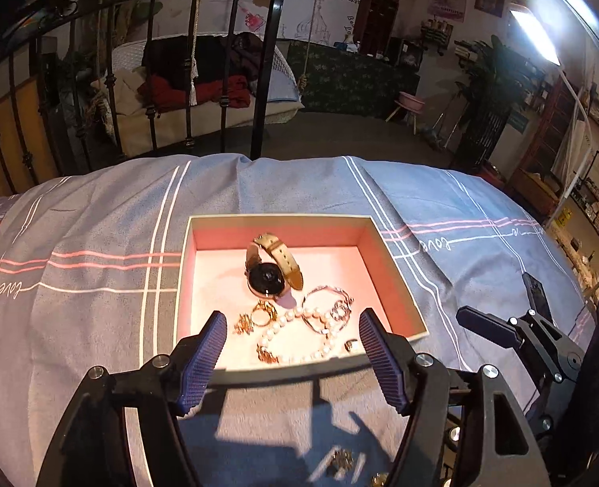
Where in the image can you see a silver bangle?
[328,303]

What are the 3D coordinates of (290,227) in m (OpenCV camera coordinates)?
(-0.010, -0.016, 0.259)

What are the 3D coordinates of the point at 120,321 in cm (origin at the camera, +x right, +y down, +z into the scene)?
(-16.6, 7.2, 17.4)

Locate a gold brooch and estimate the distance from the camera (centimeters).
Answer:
(245, 323), 20.7 centimeters

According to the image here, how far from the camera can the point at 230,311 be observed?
0.700 feet

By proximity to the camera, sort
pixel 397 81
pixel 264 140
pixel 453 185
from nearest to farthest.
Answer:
pixel 453 185
pixel 264 140
pixel 397 81

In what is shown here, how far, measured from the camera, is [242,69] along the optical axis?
109.3 centimetres

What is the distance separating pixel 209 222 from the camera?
0.23 metres

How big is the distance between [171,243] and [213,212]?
7.0cm

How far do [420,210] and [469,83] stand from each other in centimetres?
276.6

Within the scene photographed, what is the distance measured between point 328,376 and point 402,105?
2.93 m

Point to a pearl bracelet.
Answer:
(294, 319)

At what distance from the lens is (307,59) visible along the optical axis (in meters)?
1.75

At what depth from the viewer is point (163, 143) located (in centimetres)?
96.1

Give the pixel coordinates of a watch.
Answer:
(269,278)

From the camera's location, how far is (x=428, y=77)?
7.364 feet

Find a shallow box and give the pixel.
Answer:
(279,219)

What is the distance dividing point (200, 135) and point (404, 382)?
126.8 centimetres

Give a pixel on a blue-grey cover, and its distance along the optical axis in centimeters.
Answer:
[96,299], 17.7 centimeters

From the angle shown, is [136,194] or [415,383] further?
[136,194]

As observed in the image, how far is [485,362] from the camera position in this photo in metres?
0.20

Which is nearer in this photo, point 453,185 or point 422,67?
point 453,185

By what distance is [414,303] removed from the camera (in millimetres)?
195
